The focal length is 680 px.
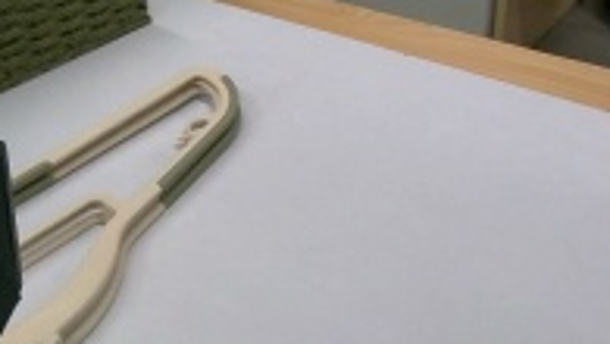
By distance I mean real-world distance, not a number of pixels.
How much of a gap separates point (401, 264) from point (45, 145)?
0.25m

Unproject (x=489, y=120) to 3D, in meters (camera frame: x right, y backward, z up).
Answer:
(0.117, -0.438, 0.033)

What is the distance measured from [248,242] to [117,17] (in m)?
0.29

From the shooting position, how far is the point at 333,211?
37.5 cm

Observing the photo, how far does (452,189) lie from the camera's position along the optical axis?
385 millimetres

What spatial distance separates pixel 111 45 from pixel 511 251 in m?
0.37

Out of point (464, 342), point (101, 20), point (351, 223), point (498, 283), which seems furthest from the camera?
point (101, 20)

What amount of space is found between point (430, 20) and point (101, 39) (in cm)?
127.4

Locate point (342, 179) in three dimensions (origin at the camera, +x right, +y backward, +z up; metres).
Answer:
(0.021, -0.396, -0.004)

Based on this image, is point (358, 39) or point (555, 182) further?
point (358, 39)

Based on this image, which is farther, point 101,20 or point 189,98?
point 101,20

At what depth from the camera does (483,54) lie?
546 mm

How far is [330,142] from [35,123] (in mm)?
207

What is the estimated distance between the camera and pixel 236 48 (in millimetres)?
540

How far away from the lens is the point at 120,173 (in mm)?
412

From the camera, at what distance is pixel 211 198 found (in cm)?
38.8

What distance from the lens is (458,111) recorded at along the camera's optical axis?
449 mm

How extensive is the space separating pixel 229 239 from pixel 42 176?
130 mm

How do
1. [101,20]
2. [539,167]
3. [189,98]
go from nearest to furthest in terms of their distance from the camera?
[539,167]
[189,98]
[101,20]

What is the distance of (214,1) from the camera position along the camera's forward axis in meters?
0.62

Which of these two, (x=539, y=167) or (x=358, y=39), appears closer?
(x=539, y=167)

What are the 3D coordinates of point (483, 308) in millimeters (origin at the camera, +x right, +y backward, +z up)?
(80, -316, -61)

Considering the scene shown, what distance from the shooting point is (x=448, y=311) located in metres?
0.32
